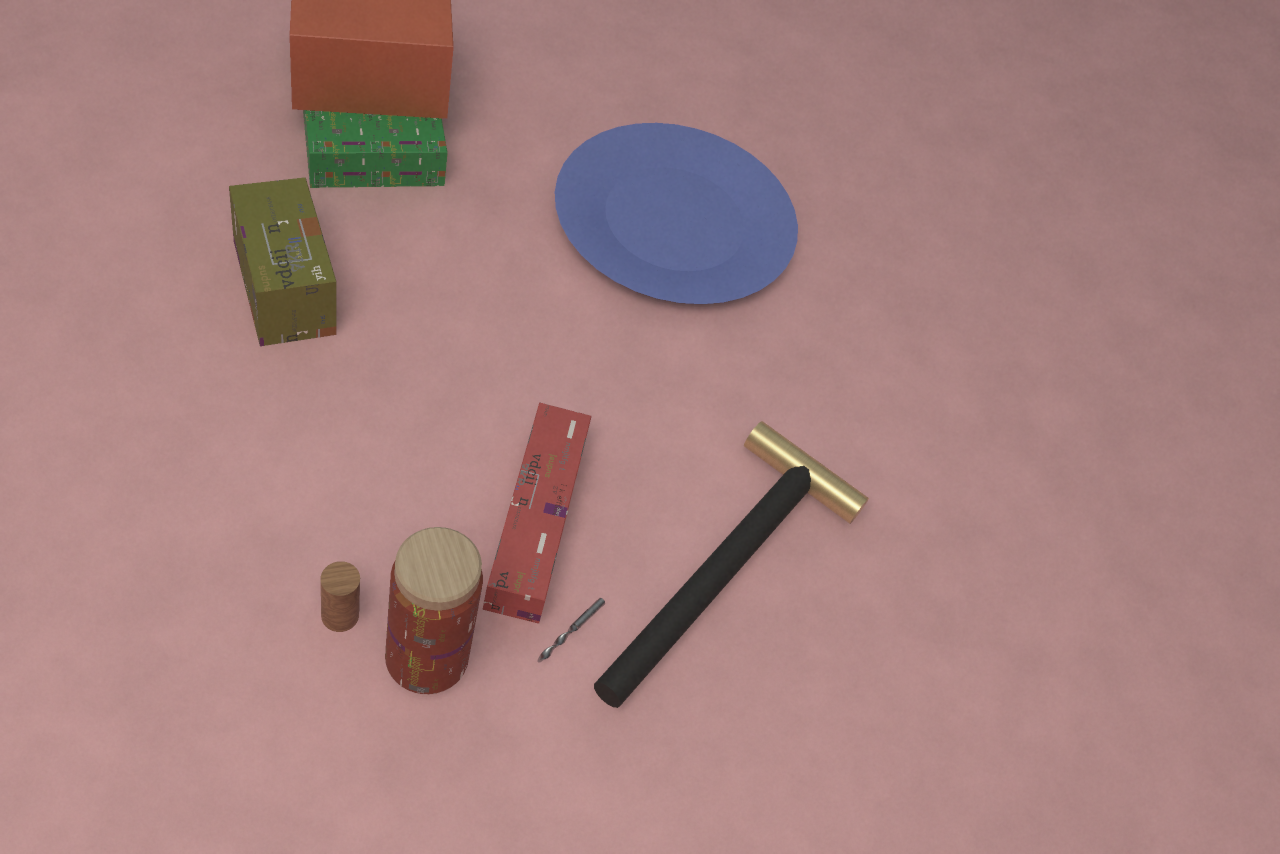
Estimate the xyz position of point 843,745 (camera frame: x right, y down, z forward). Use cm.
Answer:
(15.2, 23.7, 99.3)

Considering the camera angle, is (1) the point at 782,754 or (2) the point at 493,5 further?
(2) the point at 493,5

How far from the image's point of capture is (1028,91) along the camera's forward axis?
4.920ft

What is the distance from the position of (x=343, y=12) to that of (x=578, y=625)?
1.902 ft

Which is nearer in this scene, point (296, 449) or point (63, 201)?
point (296, 449)

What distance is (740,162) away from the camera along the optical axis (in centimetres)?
132.3

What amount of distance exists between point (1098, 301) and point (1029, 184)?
16.2cm

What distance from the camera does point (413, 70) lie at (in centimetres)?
118.7

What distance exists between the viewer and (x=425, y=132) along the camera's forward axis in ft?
4.012

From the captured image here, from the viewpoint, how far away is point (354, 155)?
1.195 meters

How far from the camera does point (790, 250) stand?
1.261 meters

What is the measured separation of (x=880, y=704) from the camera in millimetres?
1019

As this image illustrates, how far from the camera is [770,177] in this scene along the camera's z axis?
1315mm

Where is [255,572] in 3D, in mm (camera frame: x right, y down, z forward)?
(-284, 108, 987)

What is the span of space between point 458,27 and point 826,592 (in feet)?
2.349

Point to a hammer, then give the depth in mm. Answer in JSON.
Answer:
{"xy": [731, 555], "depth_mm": 1042}

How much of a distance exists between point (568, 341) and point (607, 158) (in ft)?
0.744

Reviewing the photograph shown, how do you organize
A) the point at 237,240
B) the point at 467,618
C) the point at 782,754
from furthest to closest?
the point at 237,240 > the point at 782,754 > the point at 467,618
